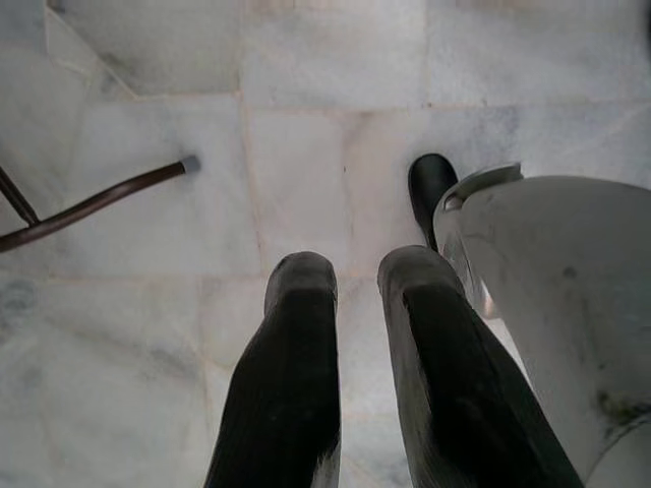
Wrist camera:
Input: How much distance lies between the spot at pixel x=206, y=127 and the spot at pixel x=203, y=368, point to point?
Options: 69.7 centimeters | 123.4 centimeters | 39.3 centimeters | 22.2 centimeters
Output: 39.3 centimeters
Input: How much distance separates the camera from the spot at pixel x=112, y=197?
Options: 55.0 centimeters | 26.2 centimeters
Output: 55.0 centimeters
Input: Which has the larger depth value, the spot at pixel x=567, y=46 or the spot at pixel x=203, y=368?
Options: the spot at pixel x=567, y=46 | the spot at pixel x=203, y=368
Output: the spot at pixel x=203, y=368
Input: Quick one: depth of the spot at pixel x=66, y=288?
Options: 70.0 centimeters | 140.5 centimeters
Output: 70.0 centimeters
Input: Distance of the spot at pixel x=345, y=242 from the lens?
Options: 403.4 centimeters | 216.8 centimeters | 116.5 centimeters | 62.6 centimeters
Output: 62.6 centimeters
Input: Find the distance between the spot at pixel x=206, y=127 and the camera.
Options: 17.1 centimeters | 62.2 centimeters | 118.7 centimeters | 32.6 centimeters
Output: 62.2 centimeters
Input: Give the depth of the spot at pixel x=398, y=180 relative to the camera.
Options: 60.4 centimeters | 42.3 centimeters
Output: 60.4 centimeters
